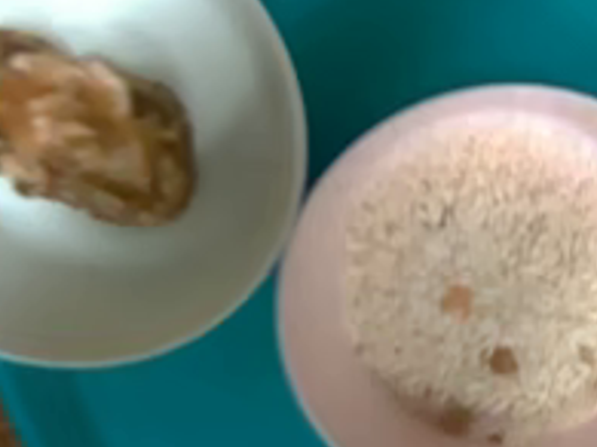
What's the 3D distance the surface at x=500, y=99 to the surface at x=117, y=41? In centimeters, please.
10.6 centimeters.
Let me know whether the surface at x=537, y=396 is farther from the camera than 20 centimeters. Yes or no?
Yes.
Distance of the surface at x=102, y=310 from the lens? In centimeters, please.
29.5 centimeters.
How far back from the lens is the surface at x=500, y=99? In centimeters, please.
24.8 centimeters.
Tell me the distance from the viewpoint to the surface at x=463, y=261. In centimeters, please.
28.4 centimeters.
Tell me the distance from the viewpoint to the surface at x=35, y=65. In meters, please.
0.285 meters.
